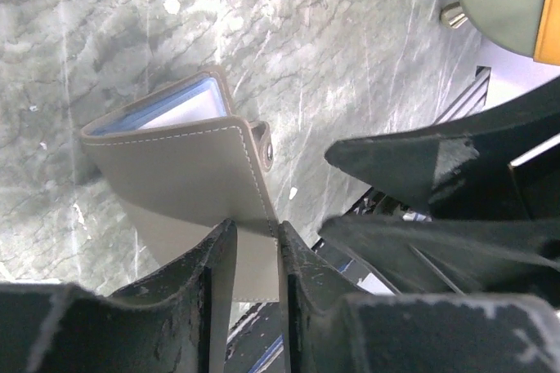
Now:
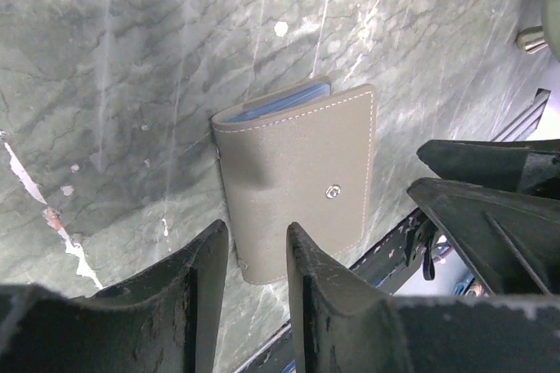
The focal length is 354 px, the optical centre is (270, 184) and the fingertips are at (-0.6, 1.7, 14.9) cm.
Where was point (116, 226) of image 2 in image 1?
[19, 213]
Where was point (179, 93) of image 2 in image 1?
[67, 72]
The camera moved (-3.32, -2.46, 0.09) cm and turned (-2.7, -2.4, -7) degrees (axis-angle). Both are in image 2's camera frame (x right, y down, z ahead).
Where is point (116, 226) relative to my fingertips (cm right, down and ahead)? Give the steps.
Match in image 1: (19, 213)
Lens distortion: small
Corrected for the turn = (19, 213) rotated by (2.7, 2.4, 7) degrees = (40, 167)
Parallax in x = 40 − 116 = -76 px
Pixels from centre = 40 − 270 = -230 px
Depth = (focal length × move right − pixels from centre × move ahead) / parallax = (354 × (-3.32) − (-230) × 0.09) / (-76) = (-1175.28 − (-20.7)) / (-76) = -1154.58 / (-76) = 15.2 cm
Right of the camera = (x − centre x) × depth / focal length = (116 − 270) × 15.2 / 354 = -6.6 cm
Down from the camera = (y − centre y) × depth / focal length = (226 − 184) × 15.2 / 354 = 1.8 cm
From the fingertips = (right, down, depth) − fingertips = (-6.6, 1.8, 15.2) − (-0.6, 1.7, 14.9) = (-6.0, 0.1, 0.3) cm
Is that point where the fingertips would close? no
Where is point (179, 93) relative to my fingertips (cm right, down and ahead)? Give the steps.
Match in image 1: (67, 72)
Lens distortion: small
Corrected for the turn = (67, 72) rotated by (2.7, 2.4, 7) degrees = (99, 33)
Parallax in x = 99 − 179 = -80 px
Pixels from centre = 99 − 270 = -171 px
Depth = (focal length × move right − pixels from centre × move ahead) / parallax = (354 × (-3.32) − (-171) × 0.09) / (-80) = (-1175.28 − (-15.39)) / (-80) = -1159.89 / (-80) = 14.5 cm
Right of the camera = (x − centre x) × depth / focal length = (179 − 270) × 14.5 / 354 = -3.7 cm
Down from the camera = (y − centre y) × depth / focal length = (93 − 184) × 14.5 / 354 = -3.7 cm
From the fingertips = (right, down, depth) − fingertips = (-3.7, -3.7, 14.5) − (-0.6, 1.7, 14.9) = (-3.1, -5.4, -0.4) cm
Is that point where the fingertips would close? no
